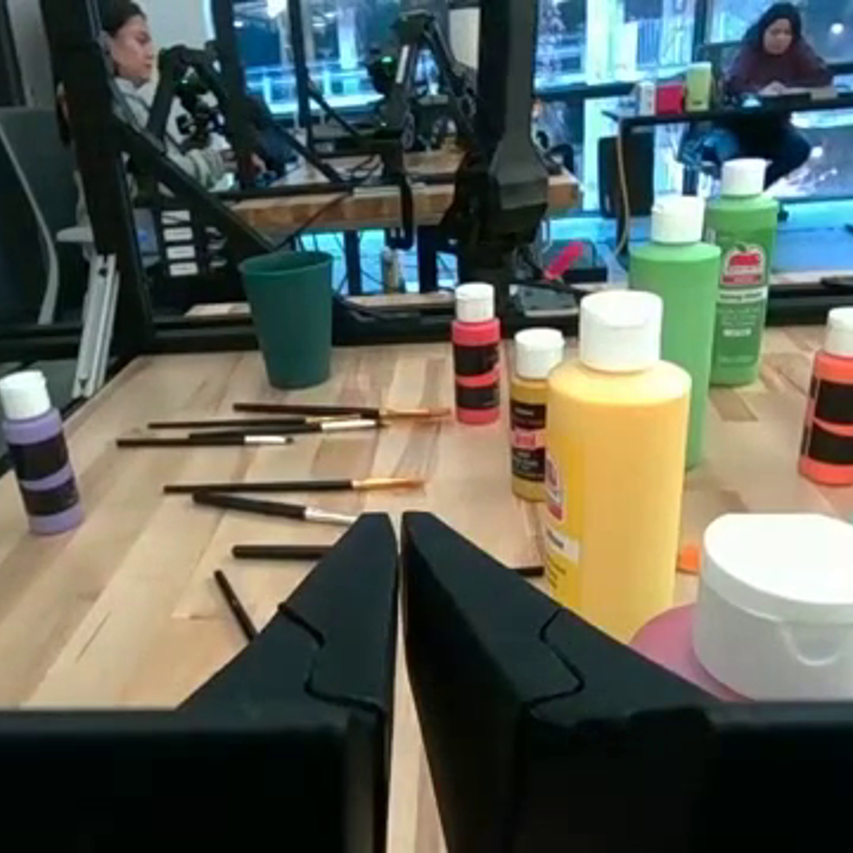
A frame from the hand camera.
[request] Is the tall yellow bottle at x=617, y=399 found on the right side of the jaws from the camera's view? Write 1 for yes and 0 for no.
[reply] 1
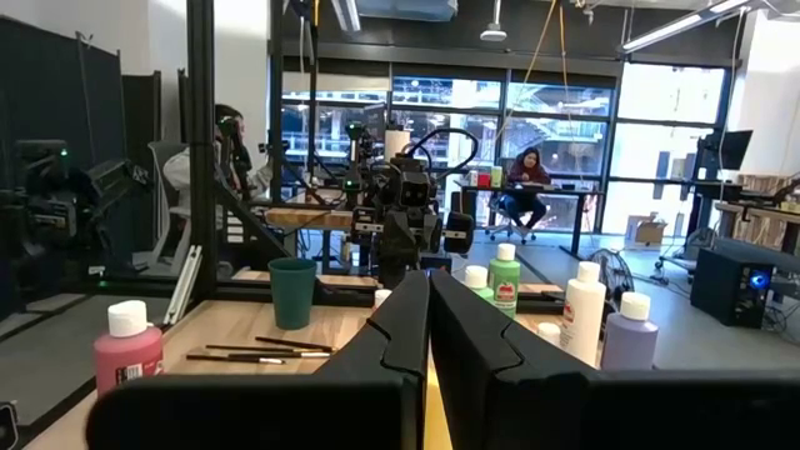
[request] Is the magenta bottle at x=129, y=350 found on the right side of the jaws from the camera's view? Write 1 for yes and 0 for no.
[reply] 0
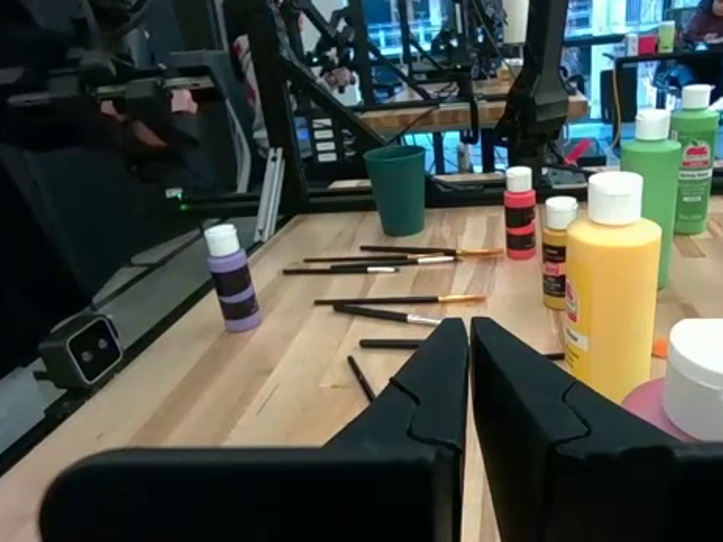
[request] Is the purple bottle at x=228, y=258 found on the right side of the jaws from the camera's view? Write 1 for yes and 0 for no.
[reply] 0
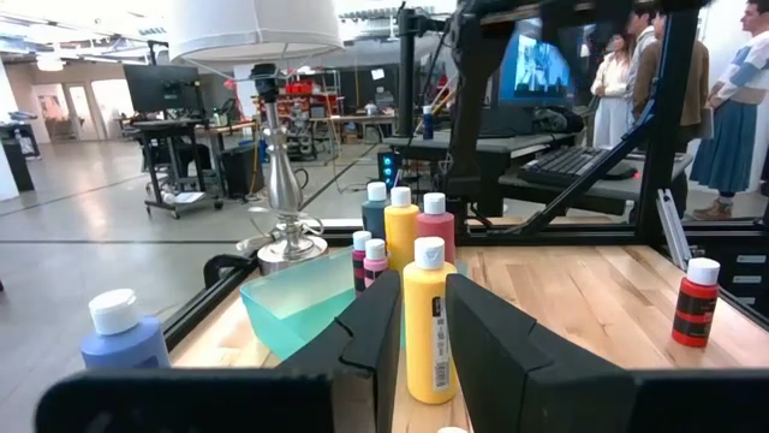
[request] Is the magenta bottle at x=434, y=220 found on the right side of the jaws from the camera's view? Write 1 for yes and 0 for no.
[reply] 1
